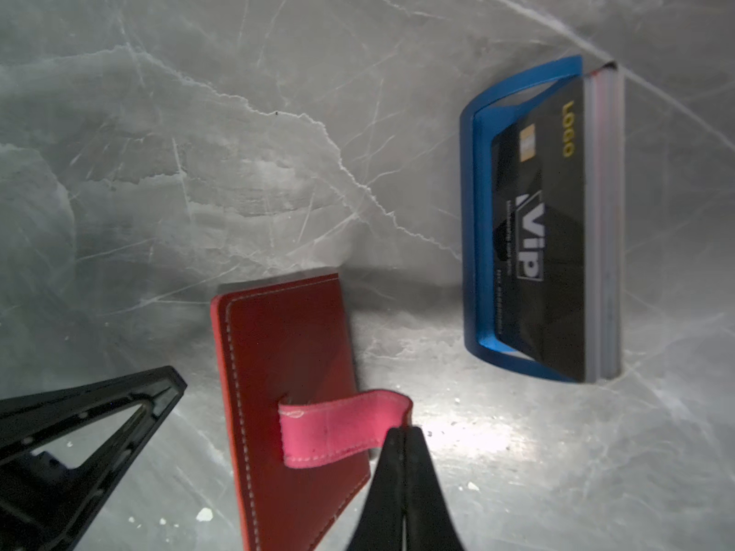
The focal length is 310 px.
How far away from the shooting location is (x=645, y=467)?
0.444 feet

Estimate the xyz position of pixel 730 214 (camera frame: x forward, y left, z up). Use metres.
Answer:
(0.116, -0.158, 0.025)

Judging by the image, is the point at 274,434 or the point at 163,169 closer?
the point at 274,434

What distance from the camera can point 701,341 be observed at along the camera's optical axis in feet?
0.405

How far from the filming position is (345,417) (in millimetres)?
121

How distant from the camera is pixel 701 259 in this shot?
0.121 m

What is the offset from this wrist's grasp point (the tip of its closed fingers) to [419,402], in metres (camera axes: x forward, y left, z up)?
(0.074, -0.020, -0.017)

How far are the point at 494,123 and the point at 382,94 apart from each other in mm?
63

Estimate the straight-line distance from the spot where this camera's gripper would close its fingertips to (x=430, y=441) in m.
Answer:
0.087

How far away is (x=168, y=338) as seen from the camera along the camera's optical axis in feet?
0.726

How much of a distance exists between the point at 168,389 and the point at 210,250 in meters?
0.076

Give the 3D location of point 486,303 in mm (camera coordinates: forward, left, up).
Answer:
(139, -56, -12)

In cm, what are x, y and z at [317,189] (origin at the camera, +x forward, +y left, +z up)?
(17.8, 2.7, 4.6)

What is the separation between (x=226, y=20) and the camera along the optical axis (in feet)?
0.617

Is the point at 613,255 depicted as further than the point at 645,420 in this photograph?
No

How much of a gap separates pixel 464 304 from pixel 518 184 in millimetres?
61

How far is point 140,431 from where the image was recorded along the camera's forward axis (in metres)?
0.164

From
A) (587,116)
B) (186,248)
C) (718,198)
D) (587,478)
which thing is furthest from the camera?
(186,248)

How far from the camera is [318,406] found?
0.401 ft

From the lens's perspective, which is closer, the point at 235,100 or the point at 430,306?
the point at 430,306

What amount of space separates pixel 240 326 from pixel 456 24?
0.541 feet

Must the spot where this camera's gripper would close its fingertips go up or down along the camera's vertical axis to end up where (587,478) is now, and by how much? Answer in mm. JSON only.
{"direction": "down", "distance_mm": 47}

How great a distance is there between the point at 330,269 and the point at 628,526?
19.3cm

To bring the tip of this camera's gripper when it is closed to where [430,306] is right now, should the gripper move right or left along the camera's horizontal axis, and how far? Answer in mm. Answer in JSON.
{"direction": "right", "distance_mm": 24}

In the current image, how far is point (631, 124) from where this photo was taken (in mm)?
126

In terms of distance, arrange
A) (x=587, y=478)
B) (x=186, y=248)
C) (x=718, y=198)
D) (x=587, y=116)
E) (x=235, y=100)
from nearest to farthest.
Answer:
1. (x=587, y=116)
2. (x=718, y=198)
3. (x=587, y=478)
4. (x=235, y=100)
5. (x=186, y=248)

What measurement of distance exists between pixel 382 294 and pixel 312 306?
0.039 metres
